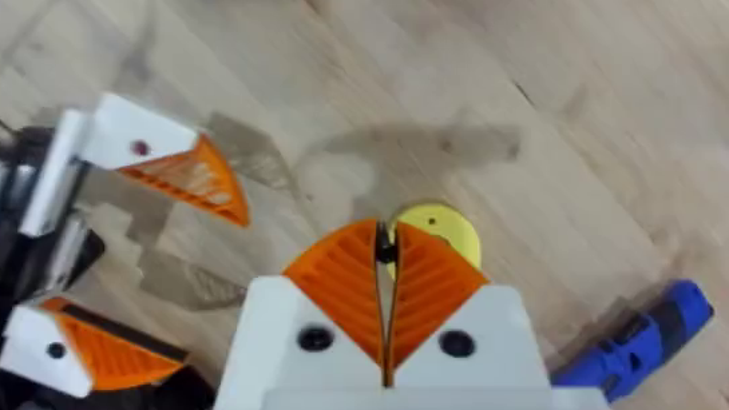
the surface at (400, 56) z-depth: 0.434 m
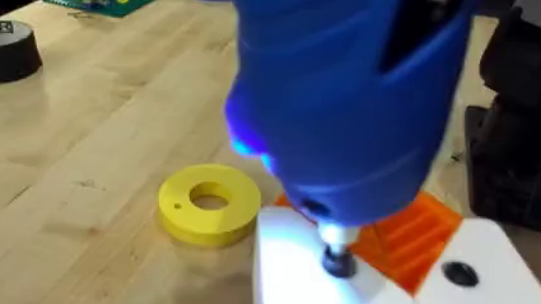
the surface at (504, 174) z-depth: 0.458 m
